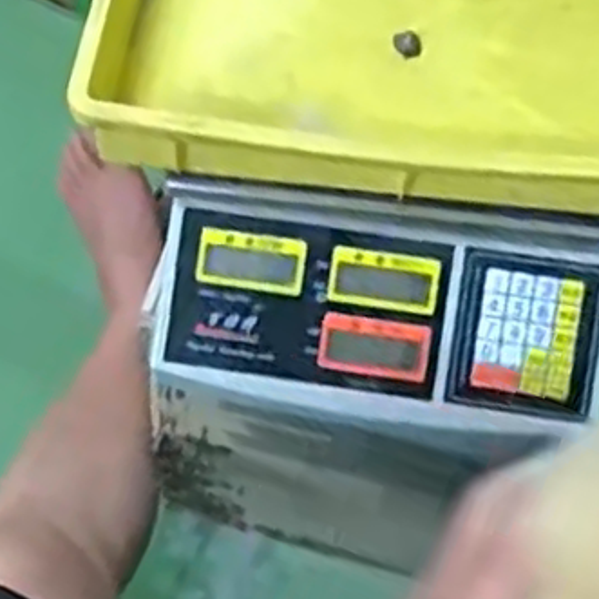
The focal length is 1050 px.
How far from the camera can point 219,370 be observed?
0.62 m

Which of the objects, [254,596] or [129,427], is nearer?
[129,427]

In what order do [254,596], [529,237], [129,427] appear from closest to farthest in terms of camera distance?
1. [529,237]
2. [129,427]
3. [254,596]

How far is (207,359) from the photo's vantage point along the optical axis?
613 mm

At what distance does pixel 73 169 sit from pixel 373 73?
17.81 inches

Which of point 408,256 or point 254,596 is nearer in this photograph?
point 408,256

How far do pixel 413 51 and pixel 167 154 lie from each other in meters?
0.17

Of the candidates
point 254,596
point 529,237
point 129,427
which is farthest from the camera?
point 254,596

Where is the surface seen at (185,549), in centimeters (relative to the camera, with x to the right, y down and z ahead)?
(-10.4, 22.6, 97.0)

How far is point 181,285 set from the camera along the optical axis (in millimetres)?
612

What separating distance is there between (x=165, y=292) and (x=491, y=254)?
189 mm

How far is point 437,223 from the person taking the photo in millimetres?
602

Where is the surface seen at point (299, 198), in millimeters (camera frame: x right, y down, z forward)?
(0, -58, 595)

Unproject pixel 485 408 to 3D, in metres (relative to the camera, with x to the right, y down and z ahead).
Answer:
(0.106, 0.062, 0.615)

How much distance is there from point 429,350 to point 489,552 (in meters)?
0.25

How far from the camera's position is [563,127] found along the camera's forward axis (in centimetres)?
61.6

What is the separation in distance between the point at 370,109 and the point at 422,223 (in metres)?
0.07

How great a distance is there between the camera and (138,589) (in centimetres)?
95.5

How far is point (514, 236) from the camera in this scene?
59.7cm

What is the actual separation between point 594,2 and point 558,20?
0.03 metres

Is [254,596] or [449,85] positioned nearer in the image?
[449,85]

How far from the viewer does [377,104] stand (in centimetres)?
61.1

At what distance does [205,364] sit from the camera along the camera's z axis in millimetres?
614
